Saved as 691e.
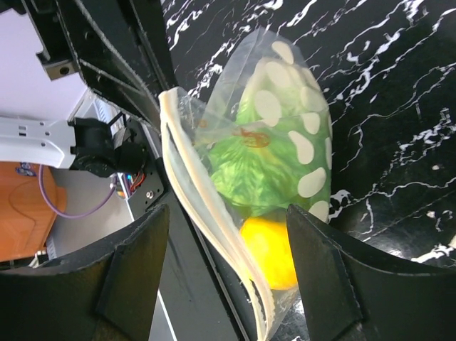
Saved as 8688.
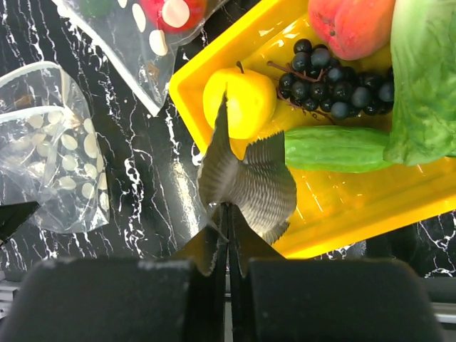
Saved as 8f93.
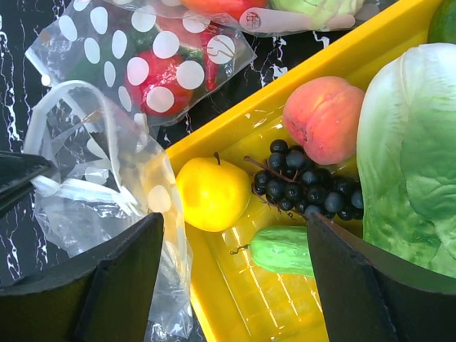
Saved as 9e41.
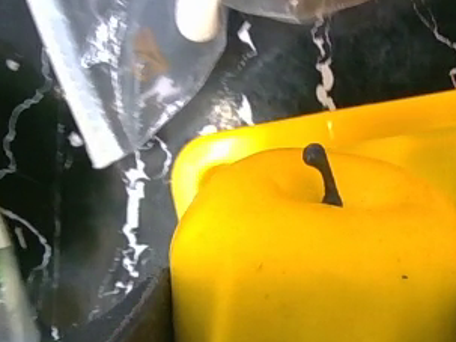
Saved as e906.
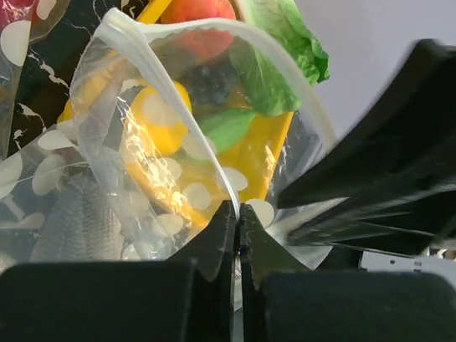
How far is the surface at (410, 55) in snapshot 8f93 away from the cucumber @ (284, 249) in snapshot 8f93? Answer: About 192 millimetres.
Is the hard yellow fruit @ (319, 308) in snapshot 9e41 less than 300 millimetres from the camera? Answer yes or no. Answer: Yes.
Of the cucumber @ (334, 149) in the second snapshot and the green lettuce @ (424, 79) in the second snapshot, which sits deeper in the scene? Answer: The cucumber.
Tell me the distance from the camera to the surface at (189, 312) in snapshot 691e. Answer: About 455 millimetres.
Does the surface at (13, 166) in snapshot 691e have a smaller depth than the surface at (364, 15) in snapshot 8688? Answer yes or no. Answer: No.
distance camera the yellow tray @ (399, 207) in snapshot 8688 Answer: About 263 millimetres.
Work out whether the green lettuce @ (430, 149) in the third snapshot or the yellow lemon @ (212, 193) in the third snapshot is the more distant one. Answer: The yellow lemon.
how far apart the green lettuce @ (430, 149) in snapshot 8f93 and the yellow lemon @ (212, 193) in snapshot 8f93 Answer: About 181 millimetres.
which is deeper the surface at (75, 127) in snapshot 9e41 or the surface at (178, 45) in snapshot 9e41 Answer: The surface at (75, 127) in snapshot 9e41.
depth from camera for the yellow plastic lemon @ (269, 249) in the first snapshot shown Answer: About 251 millimetres.
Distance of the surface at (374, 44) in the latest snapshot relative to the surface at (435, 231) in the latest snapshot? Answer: About 479 millimetres.
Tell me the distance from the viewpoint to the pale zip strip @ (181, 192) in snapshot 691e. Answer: About 157 millimetres.
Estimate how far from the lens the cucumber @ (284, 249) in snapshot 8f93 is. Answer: About 297 millimetres.
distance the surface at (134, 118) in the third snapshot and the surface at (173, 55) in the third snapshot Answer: About 81 millimetres.
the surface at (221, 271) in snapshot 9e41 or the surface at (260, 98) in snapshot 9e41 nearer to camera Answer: The surface at (221, 271) in snapshot 9e41.
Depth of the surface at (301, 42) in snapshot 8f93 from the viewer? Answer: About 354 millimetres.
